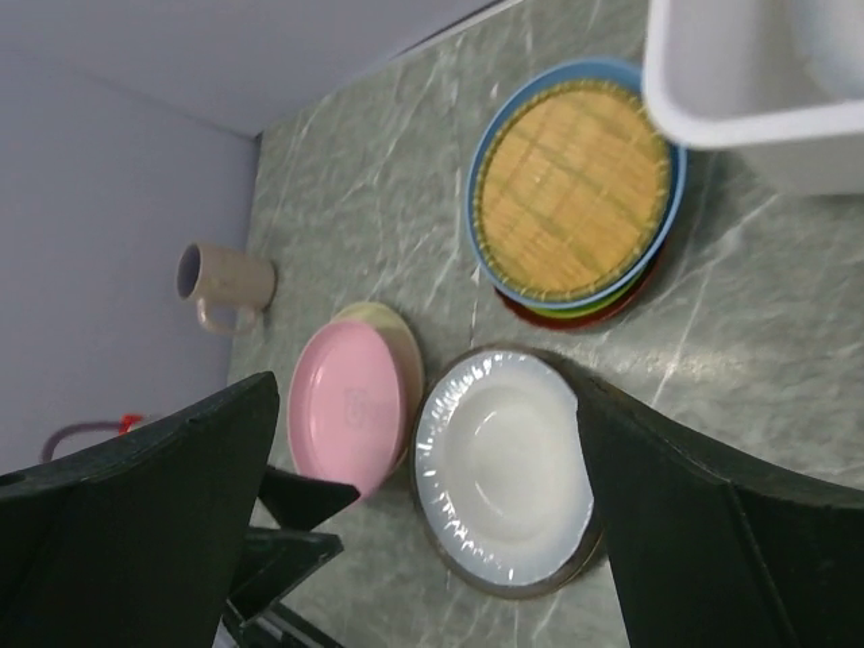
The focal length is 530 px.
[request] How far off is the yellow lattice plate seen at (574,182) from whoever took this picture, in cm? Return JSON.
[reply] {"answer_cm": 43.3}
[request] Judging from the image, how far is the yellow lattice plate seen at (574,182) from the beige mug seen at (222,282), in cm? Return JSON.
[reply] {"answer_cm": 51.4}
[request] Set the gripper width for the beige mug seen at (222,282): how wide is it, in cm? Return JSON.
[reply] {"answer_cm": 13.2}
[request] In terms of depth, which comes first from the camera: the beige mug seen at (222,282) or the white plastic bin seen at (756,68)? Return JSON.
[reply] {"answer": "white plastic bin"}
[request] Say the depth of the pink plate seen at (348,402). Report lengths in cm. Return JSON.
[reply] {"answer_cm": 59.3}
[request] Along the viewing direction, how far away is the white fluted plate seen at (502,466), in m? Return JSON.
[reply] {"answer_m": 0.460}
